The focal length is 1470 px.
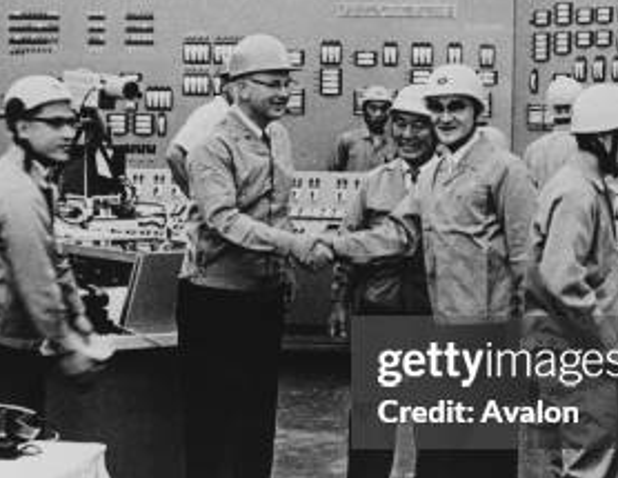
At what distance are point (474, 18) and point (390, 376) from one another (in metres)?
3.39

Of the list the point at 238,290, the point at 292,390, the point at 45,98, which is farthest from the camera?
the point at 292,390

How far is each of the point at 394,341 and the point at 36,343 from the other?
4.31 ft

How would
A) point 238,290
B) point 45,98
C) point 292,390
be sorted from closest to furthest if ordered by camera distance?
point 45,98, point 238,290, point 292,390

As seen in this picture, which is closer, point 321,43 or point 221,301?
point 221,301

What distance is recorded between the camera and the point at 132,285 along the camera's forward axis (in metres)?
4.99

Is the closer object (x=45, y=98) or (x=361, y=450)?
(x=45, y=98)

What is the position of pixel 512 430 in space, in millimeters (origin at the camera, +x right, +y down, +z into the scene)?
(599, 564, 4389)

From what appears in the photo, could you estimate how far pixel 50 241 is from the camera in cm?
392

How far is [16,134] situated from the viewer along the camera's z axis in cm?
390

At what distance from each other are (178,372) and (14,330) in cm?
114

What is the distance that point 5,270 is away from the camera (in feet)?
13.0

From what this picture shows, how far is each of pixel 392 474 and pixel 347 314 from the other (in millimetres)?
859

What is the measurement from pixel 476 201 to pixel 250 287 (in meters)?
0.78

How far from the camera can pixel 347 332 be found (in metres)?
5.40

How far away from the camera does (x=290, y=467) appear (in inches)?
231

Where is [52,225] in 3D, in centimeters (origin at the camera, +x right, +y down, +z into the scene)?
(-69, -4, 393)

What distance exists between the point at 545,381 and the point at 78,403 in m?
1.67

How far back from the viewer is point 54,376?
15.2ft

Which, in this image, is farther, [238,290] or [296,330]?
[296,330]

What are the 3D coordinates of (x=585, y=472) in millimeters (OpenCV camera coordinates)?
(701, 592, 3786)

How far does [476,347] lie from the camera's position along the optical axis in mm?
4476

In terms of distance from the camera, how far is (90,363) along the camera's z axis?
4.00m
